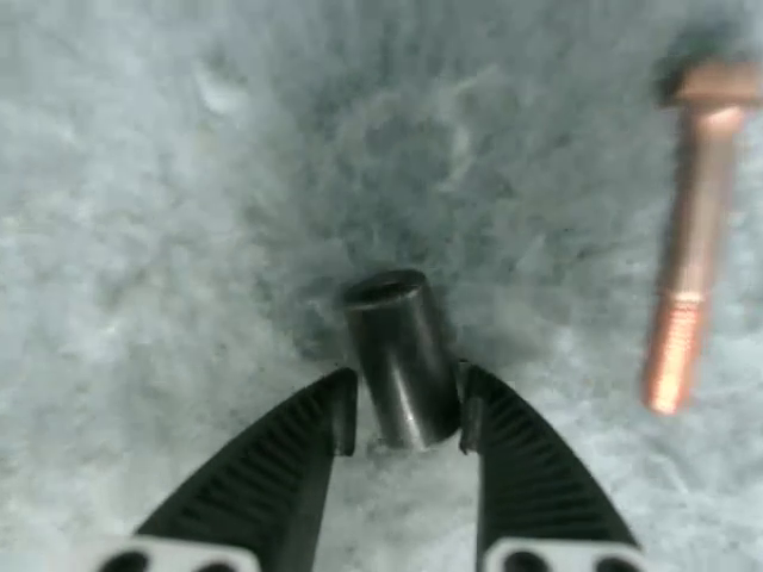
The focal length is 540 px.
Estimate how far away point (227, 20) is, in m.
0.10
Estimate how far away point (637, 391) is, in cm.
12.3
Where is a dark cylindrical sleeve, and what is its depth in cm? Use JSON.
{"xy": [399, 346], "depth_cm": 10.3}
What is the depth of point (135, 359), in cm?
12.0
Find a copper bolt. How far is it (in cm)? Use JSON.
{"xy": [692, 238], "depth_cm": 11.0}
